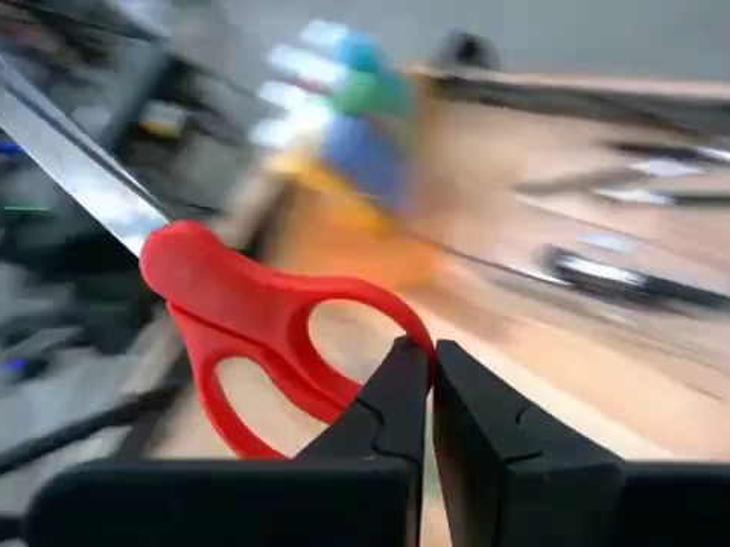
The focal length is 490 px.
Comparing how far the spot at (119, 79) and the spot at (402, 473) are from the camera, the nearer is the spot at (402, 473).
Of the spot at (335, 401) and the spot at (472, 389), the camera is closer to the spot at (472, 389).
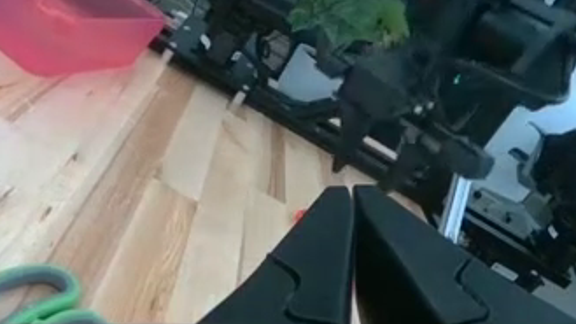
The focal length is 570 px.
Comparing how far the green scissors at (14, 303) and the spot at (126, 79) are from the camera, the nearer is the green scissors at (14, 303).
Of the spot at (410, 154) and the spot at (6, 317), the camera is closer to the spot at (6, 317).
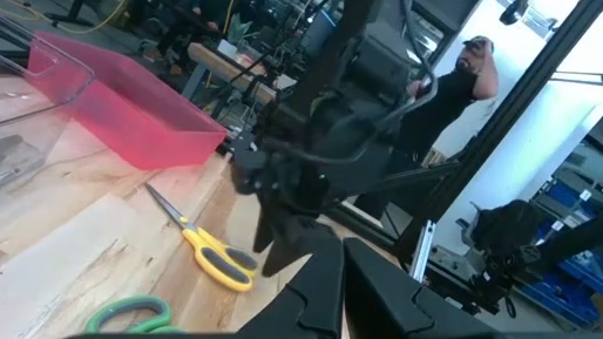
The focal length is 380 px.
Comparing how far the spot at (221, 67) and the spot at (124, 86) are from the camera, the nearer is the spot at (124, 86).
